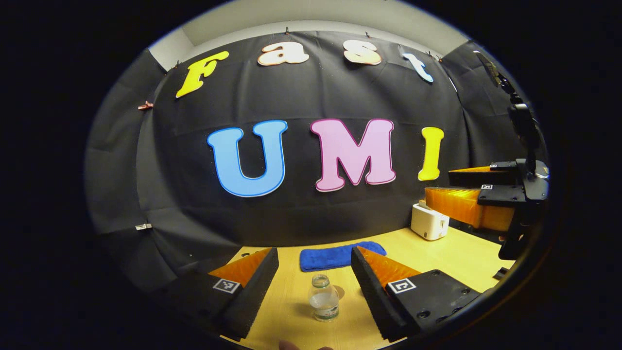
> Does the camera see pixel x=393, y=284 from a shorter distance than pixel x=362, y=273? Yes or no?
Yes.
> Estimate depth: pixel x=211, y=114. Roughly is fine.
Roughly 21 inches.
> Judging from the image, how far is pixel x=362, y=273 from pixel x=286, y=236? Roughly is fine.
Somewhere around 25 inches.
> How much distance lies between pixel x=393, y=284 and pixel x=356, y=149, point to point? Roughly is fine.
Around 24 inches, point to point.
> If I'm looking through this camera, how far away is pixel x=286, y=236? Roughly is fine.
27 inches or so.
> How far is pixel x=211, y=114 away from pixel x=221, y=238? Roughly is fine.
26 inches or so.
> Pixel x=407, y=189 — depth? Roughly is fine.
The depth is 27 inches.
